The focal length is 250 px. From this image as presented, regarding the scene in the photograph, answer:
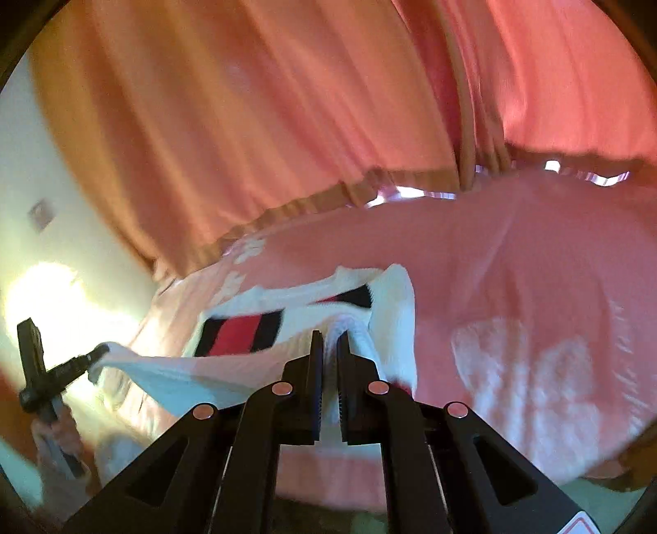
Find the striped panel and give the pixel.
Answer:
(238,333)

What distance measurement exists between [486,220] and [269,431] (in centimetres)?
47.4

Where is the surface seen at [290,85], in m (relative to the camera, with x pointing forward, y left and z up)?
(0.401, 0.080, 0.377)

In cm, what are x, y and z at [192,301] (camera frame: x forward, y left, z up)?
(63.6, 38.4, -7.5)

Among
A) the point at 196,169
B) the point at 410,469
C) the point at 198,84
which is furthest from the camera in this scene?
the point at 196,169

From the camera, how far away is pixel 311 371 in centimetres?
8.9

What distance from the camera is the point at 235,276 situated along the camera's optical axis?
0.625m

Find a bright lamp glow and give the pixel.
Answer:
[45, 300]

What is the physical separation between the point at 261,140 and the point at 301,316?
395 millimetres

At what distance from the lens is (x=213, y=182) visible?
0.575 m

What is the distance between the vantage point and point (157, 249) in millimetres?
627

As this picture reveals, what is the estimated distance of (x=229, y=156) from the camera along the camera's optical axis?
535 millimetres

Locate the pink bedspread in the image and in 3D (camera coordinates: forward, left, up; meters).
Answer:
(513,267), at (0.307, -0.272, 0.011)

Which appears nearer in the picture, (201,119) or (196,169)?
(201,119)

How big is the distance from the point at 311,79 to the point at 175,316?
0.678 metres

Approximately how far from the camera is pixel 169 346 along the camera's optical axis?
529 mm

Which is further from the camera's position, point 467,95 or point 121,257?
point 121,257

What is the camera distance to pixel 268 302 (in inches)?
18.53

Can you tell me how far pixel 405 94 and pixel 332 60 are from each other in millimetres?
146

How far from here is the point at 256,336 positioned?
1.366ft
